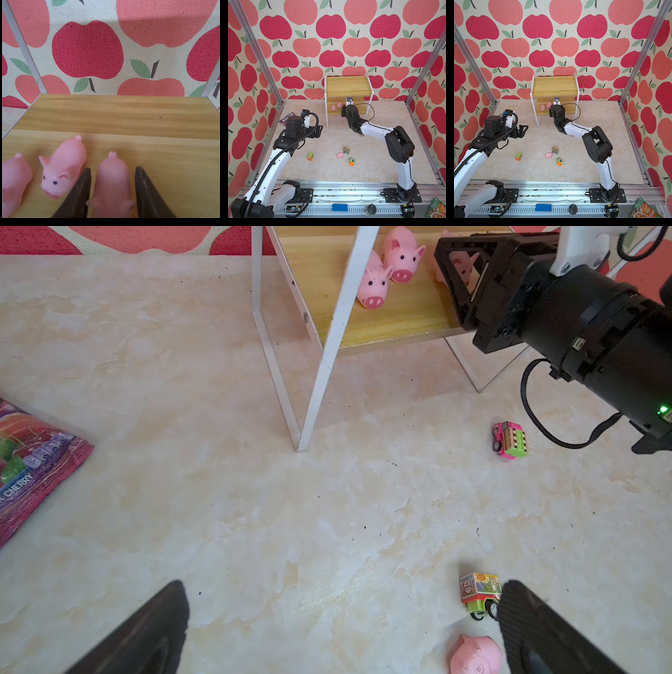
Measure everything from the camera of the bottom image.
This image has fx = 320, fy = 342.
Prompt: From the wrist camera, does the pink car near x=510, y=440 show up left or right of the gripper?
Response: Right

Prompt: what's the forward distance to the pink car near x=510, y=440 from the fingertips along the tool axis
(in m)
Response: About 0.281 m

